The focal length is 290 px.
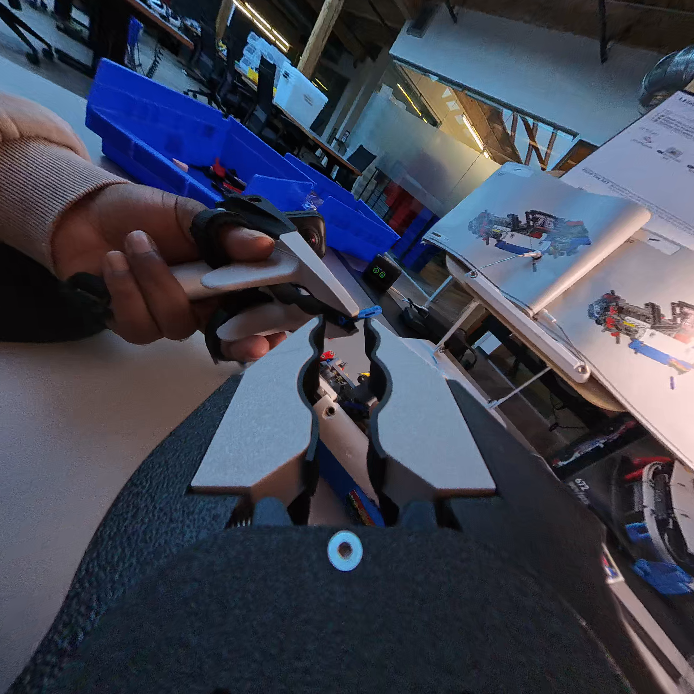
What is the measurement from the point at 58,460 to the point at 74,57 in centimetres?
413.8

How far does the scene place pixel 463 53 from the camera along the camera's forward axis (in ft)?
13.248

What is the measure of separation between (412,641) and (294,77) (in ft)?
15.998

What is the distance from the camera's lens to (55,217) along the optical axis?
0.159 m

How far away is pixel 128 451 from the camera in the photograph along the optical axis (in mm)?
168

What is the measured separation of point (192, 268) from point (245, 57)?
20.621 ft

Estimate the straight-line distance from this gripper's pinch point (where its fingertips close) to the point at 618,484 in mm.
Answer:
505

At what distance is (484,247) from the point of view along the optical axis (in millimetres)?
456

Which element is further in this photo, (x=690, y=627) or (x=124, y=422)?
(x=690, y=627)

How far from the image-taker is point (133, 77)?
372 mm

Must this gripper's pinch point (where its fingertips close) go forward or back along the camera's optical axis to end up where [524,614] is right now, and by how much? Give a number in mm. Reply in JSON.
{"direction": "back", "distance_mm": 110}

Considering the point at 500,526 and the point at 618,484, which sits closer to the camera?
the point at 500,526

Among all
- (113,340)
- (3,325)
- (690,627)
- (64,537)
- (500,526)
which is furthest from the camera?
(690,627)

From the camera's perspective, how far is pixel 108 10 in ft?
6.239

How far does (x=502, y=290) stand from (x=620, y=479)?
311mm

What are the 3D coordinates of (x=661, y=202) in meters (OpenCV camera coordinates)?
(0.433, -0.199, 0.402)

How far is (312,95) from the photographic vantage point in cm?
374.7

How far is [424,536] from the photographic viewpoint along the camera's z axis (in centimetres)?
5.1

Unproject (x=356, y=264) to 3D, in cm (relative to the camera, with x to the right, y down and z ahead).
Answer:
(2.5, -21.0, 74.2)

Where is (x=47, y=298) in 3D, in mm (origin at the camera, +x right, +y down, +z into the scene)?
(-190, -31, 184)

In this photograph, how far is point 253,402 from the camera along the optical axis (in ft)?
0.278

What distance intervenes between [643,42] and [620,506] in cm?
479.5

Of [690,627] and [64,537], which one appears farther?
[690,627]

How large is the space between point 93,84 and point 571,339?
66.5 cm

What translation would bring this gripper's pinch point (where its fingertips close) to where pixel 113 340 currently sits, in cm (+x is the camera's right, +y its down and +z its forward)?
(-16.9, 1.0, 5.8)

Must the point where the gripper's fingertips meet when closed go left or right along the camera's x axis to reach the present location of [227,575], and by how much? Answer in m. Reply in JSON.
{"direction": "left", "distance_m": 0.019}

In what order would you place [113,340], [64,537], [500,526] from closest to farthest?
1. [500,526]
2. [64,537]
3. [113,340]
